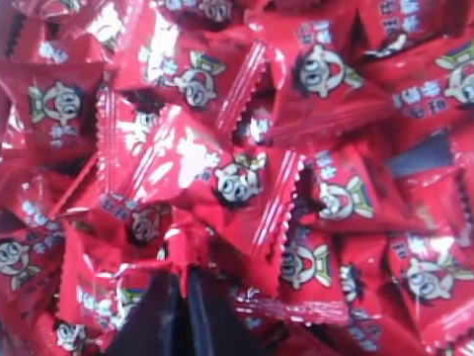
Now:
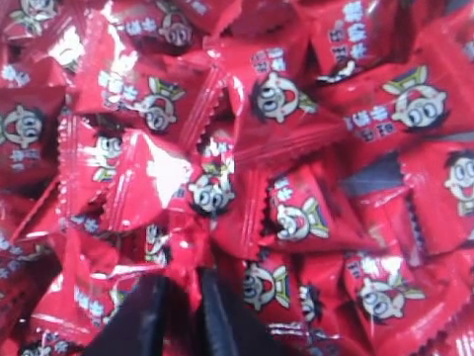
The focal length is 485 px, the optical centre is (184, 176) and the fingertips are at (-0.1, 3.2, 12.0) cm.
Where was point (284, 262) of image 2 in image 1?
[326, 241]
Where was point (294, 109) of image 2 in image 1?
[339, 83]
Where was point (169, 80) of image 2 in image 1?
[210, 55]
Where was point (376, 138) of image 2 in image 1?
[427, 116]
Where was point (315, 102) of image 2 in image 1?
[361, 76]
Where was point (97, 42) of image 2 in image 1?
[137, 17]
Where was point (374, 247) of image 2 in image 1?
[420, 229]
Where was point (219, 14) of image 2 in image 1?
out of view
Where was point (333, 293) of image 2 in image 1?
[375, 273]
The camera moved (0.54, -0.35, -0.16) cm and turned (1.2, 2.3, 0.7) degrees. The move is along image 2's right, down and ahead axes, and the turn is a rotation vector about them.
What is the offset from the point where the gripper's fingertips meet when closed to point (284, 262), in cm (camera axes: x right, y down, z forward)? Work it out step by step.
Match in image 1: (326, 241)
Lens distortion: small
Without the rotation = (326, 241) rotated by (-1.2, -2.3, -0.7) degrees = (306, 249)
Shift in x = 306 − 284 = 22 px
Pixels from centre = 306 − 184 = 122 px
Depth = (focal length × move right − pixels from centre × move ahead) / shift = (485 × 0.54 − 122 × (-0.16)) / 22 = (261.9 − (-19.52)) / 22 = 281.42 / 22 = 12.8 cm
Right of the camera = (x − centre x) × depth / focal length = (284 − 184) × 12.8 / 485 = 2.6 cm
Down from the camera = (y − centre y) × depth / focal length = (262 − 176) × 12.8 / 485 = 2.3 cm
From the fingertips = (right, down, depth) − fingertips = (2.6, 2.3, 12.8) − (-0.1, 3.2, 12.0) = (2.7, -0.9, 0.8) cm
Between the fingers? maybe
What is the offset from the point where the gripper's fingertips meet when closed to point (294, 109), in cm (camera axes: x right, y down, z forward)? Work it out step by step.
Match in image 1: (339, 83)
Lens distortion: small
Without the rotation = (339, 83) rotated by (-1.2, -2.3, -0.7) degrees = (316, 93)
Shift in x = 316 − 294 = 22 px
Pixels from centre = 316 − 184 = 132 px
Depth = (focal length × move right − pixels from centre × move ahead) / shift = (485 × 0.54 − 132 × (-0.16)) / 22 = (261.9 − (-21.12)) / 22 = 283.02 / 22 = 12.9 cm
Right of the camera = (x − centre x) × depth / focal length = (294 − 184) × 12.9 / 485 = 2.9 cm
Down from the camera = (y − centre y) × depth / focal length = (109 − 176) × 12.9 / 485 = -1.8 cm
From the fingertips = (right, down, depth) − fingertips = (2.9, -1.8, 12.9) − (-0.1, 3.2, 12.0) = (3.0, -5.0, 0.9) cm
Between the fingers? no
